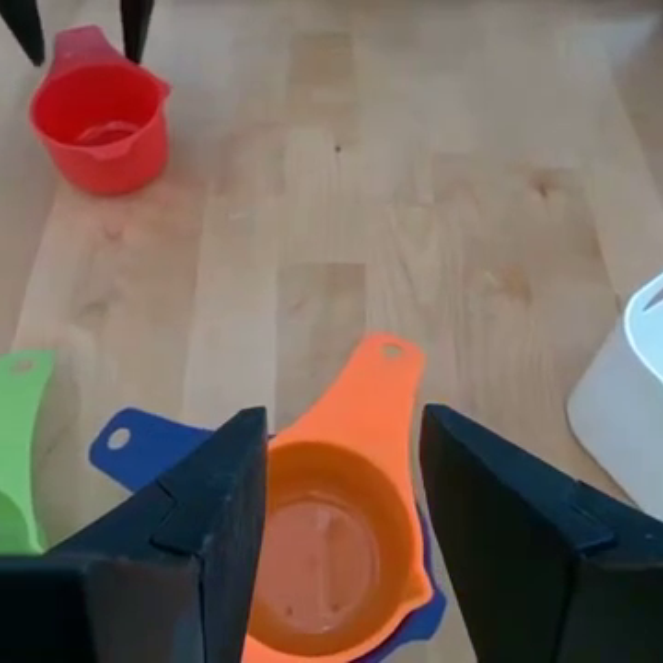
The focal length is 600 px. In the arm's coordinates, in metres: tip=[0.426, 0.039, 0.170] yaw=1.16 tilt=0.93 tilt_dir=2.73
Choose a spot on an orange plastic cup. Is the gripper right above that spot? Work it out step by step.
Orange plastic cup: at (328, 544)
Where the gripper would land: (321, 600)
Offset right in the image ≈ 0.004 m
Offset up in the image ≈ 0.021 m
Image right, in the arm's axes = (cos(yaw), sin(yaw)) = (cos(1.16), sin(1.16)) = (0.399, 0.917)
Image up, in the arm's axes = (-sin(yaw), cos(yaw)) = (-0.917, 0.399)
Move = offset right × image right + offset up × image up = 0.004 × (0.399, 0.917) + 0.021 × (-0.917, 0.399) = (-0.018, 0.012) m
Target = tip + move = (0.426, 0.039) + (-0.018, 0.012) = (0.408, 0.051) m
Length of the move = √((-0.018)² + 0.012²) = 0.022 m
Lined up (within 0.02 m)? 0.022 ≥ 0.02, so no
